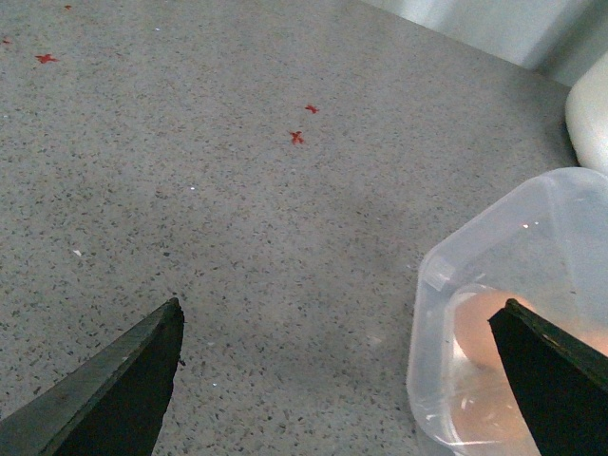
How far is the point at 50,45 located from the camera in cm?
31.3

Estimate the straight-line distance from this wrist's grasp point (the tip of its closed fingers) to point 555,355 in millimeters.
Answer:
50

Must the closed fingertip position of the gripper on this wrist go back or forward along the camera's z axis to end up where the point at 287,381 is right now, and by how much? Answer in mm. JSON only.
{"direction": "forward", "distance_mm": 94}

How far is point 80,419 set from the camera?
6.0cm

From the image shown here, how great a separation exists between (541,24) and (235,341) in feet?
1.874

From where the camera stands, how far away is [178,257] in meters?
0.223

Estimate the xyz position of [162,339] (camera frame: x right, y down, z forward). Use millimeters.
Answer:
(-32, 24, 86)

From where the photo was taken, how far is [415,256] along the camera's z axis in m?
0.269

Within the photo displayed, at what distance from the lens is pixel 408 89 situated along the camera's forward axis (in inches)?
16.50

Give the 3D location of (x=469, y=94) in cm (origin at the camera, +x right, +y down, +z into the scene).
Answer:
(20.0, -16.7, 45.1)

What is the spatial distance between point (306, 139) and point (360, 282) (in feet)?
0.456

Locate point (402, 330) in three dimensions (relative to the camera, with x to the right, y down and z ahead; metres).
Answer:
(0.061, 0.059, 0.231)

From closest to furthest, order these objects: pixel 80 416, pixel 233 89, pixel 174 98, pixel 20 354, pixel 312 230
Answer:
pixel 80 416 → pixel 20 354 → pixel 312 230 → pixel 174 98 → pixel 233 89

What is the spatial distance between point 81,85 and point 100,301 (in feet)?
0.630

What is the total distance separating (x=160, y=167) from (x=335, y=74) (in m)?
0.228

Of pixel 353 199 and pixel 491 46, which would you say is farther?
pixel 491 46

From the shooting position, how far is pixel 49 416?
60 mm

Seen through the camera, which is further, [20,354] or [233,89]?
[233,89]

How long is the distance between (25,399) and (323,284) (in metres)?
0.157

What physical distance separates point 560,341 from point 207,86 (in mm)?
324

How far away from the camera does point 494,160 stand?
1.231ft

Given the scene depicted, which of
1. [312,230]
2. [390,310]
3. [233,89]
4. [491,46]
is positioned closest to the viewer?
[390,310]

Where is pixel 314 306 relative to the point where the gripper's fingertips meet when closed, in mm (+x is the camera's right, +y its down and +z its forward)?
(-2, 22, 124)

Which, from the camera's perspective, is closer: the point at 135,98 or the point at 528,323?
the point at 528,323

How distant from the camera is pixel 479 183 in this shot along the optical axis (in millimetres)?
344

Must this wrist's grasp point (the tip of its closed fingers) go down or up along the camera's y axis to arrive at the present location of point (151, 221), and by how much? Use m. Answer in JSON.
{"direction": "up", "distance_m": 0.029}

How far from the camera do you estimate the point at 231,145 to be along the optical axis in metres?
0.292
